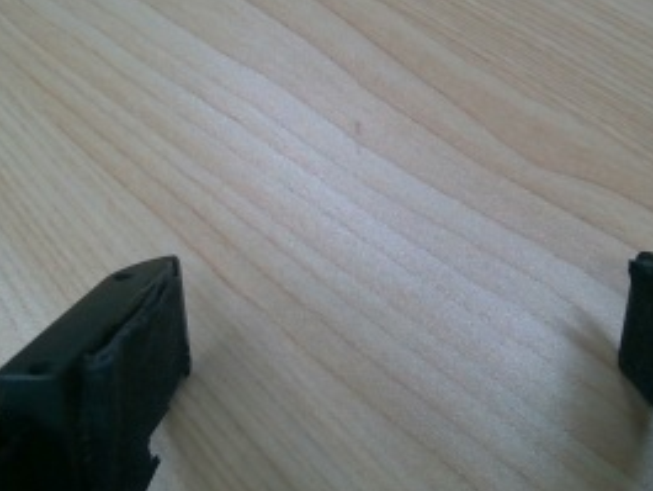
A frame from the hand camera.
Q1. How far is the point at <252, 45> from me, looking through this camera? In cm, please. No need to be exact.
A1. 14 centimetres

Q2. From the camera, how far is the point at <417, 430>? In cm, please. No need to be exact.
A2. 10 centimetres

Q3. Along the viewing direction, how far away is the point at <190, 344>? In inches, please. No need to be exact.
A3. 4 inches

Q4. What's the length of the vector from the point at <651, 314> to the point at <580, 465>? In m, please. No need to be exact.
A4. 0.03 metres

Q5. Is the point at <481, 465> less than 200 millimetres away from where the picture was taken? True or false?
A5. true

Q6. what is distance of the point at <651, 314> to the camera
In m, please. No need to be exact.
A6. 0.08 metres

